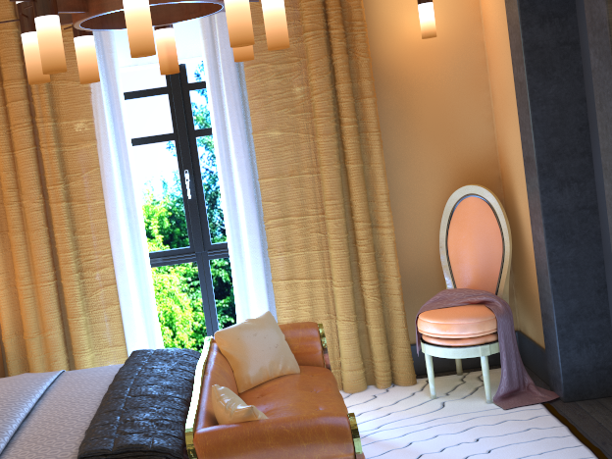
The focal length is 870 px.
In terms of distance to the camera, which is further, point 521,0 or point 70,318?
point 70,318

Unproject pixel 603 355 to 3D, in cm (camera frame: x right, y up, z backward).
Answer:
(155, -66, -475)

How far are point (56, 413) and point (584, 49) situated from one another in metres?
3.11

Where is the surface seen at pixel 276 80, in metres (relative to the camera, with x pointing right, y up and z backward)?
(-0.18, 0.88, -5.12)

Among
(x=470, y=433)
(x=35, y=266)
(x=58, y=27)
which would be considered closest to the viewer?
(x=58, y=27)

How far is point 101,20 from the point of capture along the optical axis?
350 centimetres

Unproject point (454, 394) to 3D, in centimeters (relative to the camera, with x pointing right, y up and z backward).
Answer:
(83, -93, -506)

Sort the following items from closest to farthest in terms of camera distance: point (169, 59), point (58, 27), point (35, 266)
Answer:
1. point (58, 27)
2. point (169, 59)
3. point (35, 266)

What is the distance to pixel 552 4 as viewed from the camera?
452 centimetres

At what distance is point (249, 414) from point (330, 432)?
292mm

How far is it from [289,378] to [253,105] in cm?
170

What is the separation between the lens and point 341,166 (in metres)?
5.22

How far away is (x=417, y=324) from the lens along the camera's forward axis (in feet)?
16.5

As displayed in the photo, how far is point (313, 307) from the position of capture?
5.31 metres

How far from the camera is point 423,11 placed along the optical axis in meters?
5.05

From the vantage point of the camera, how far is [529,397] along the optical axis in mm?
4849

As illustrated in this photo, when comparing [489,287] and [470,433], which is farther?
[489,287]

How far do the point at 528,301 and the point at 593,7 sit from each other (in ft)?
7.03

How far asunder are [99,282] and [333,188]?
1.52 metres

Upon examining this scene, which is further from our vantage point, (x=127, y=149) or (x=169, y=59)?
(x=127, y=149)

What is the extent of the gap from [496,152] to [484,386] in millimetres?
1404

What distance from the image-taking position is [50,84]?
505cm

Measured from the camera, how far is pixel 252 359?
430 cm
